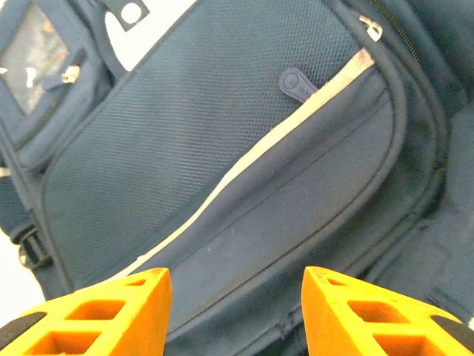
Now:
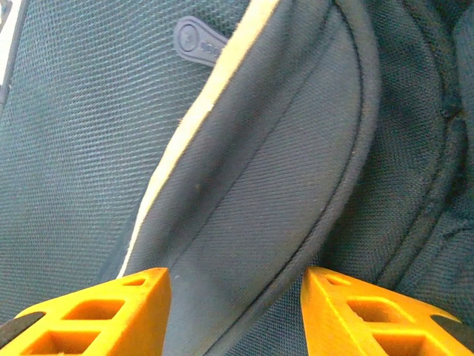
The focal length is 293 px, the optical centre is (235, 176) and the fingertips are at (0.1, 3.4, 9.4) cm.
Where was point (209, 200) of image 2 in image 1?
[274, 184]
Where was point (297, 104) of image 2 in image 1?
[350, 138]
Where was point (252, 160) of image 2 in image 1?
[311, 165]
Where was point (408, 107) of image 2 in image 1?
[415, 156]
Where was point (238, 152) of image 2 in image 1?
[304, 158]
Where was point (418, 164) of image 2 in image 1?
[412, 190]
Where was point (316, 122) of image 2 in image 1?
[360, 150]
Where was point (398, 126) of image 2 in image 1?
[405, 166]
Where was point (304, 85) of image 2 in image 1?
[358, 128]
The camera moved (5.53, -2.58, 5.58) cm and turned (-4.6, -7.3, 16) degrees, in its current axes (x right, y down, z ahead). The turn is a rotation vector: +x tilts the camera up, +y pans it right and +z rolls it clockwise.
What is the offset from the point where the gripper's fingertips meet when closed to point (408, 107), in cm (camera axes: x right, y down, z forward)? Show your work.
Same point in image 1: (415, 156)
Lens distortion: small
Without the rotation = (415, 156) rotated by (4.6, 7.3, -16) degrees = (456, 69)
Parallax in x = 456 - 408 = 48 px
Pixels from centre = 456 - 235 = 221 px
Depth = (focal length * move right - pixels from centre * move ahead) / parallax = (293 * 5.53 - 221 * 5.58) / 48 = (1620.29 - 1233.18) / 48 = 387.11 / 48 = 8.1 cm
Right of the camera = (x - centre x) * depth / focal length = (408 - 235) * 8.1 / 293 = 4.8 cm
Down from the camera = (y - centre y) * depth / focal length = (107 - 176) * 8.1 / 293 = -1.9 cm
From the fingertips = (right, down, depth) - fingertips = (4.8, -1.9, 8.1) - (0.1, 3.4, 9.4) = (4.7, -5.3, -1.3) cm
Between the fingers? no
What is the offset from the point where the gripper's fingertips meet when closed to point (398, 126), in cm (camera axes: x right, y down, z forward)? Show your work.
Same point in image 1: (405, 166)
Lens distortion: small
Without the rotation = (405, 166) rotated by (4.6, 7.3, -16) degrees = (447, 84)
Parallax in x = 447 - 398 = 49 px
Pixels from centre = 447 - 235 = 212 px
Depth = (focal length * move right - pixels from centre * move ahead) / parallax = (293 * 5.53 - 212 * 5.58) / 49 = (1620.29 - 1182.96) / 49 = 437.33 / 49 = 8.9 cm
Right of the camera = (x - centre x) * depth / focal length = (398 - 235) * 8.9 / 293 = 5.0 cm
Down from the camera = (y - centre y) * depth / focal length = (126 - 176) * 8.9 / 293 = -1.5 cm
From the fingertips = (right, down, depth) - fingertips = (5.0, -1.5, 8.9) - (0.1, 3.4, 9.4) = (4.9, -4.9, -0.5) cm
Between the fingers? no
